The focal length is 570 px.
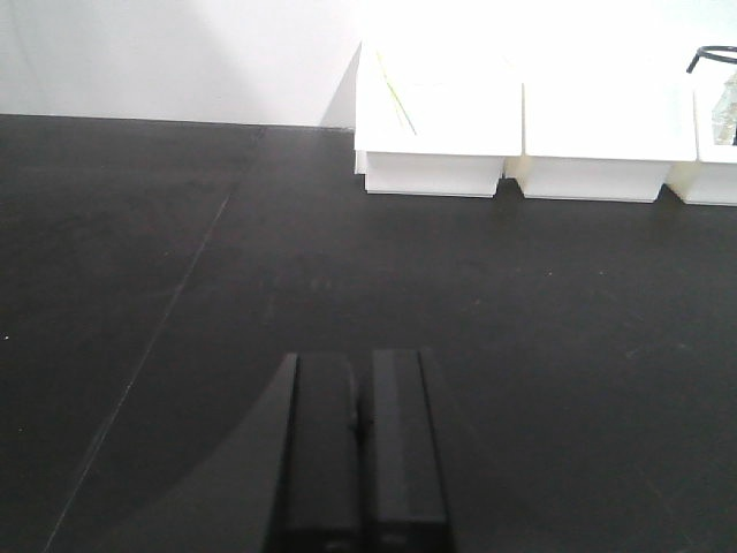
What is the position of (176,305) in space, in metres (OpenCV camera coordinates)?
(-0.127, 0.038, 0.400)

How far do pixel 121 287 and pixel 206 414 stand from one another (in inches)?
5.88

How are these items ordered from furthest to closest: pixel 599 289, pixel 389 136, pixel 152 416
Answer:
1. pixel 389 136
2. pixel 599 289
3. pixel 152 416

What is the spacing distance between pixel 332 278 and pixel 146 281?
0.452 ft

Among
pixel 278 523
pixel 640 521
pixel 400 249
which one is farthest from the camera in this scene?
pixel 400 249

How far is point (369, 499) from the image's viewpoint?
76mm

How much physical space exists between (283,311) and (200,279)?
7.7cm

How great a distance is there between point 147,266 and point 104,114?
398 mm

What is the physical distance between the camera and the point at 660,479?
288mm

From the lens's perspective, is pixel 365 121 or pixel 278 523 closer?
pixel 278 523

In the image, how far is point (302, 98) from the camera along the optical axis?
0.734 metres

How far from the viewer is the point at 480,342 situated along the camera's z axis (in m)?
0.374

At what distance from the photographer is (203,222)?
507 mm

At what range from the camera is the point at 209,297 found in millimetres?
409

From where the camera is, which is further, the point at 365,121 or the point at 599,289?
the point at 365,121

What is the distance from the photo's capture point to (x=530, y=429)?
31.3 centimetres

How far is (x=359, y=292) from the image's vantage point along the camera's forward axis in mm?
420

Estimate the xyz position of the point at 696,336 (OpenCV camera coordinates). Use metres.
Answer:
(0.229, 0.058, 0.389)

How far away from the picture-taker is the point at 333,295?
415mm

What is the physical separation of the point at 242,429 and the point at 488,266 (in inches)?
15.17

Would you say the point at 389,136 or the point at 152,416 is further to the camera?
the point at 389,136

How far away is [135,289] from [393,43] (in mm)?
439

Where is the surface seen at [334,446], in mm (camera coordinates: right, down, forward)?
(-4, 30, 87)
